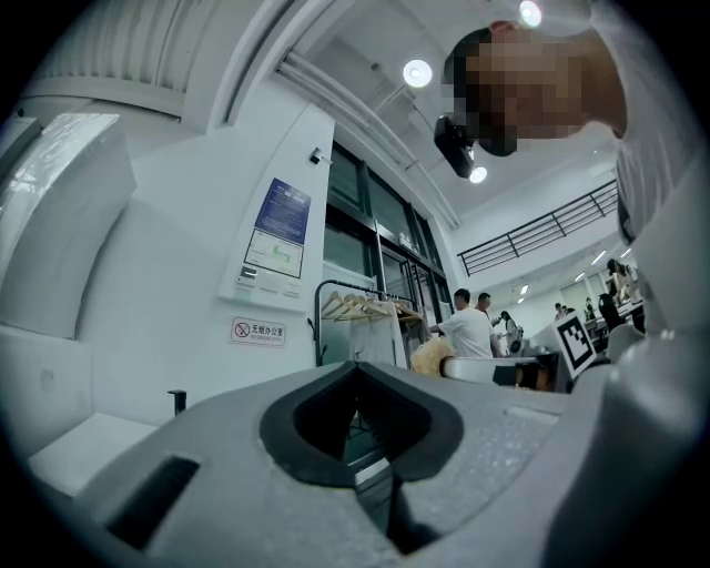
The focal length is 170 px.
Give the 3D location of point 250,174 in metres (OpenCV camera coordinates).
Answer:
(-0.685, -0.695, 0.877)

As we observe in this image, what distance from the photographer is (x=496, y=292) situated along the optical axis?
4.187 m

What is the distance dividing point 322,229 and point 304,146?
1.018 meters

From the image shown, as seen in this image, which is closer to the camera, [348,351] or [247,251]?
[247,251]

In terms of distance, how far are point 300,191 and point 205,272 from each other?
0.842 metres

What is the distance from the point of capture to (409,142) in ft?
10.509

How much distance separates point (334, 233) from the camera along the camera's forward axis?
1.922 m

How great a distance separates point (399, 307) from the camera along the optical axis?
102.3 cm

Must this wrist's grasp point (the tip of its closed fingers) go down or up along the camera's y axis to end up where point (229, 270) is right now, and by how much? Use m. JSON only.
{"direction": "up", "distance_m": 0.103}

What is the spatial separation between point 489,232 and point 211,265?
247.55 inches

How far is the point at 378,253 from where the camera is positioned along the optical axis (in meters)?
2.060

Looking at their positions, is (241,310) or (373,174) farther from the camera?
(373,174)

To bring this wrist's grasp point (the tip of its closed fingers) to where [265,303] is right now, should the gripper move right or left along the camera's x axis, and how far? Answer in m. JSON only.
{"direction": "left", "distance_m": 0.420}

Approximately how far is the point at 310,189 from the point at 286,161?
12.40 inches

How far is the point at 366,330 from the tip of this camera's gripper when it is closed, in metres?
1.027

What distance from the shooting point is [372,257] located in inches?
82.93

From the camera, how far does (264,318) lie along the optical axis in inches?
28.65

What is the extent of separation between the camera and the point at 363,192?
8.530ft

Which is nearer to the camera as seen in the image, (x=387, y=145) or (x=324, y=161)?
(x=324, y=161)

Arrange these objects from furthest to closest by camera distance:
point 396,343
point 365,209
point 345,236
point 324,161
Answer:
point 365,209 > point 345,236 > point 324,161 > point 396,343

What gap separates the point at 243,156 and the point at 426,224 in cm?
473.9

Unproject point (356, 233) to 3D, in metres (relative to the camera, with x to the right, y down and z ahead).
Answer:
(0.016, -0.628, 2.148)

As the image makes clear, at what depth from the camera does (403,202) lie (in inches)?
156.34

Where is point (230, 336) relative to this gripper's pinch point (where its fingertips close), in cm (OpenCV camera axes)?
(-53.9, 18.2, 48.6)

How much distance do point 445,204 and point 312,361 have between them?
531.6 centimetres

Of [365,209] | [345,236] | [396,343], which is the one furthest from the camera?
[365,209]

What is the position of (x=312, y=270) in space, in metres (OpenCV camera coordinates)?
(-0.255, -0.066, 0.969)
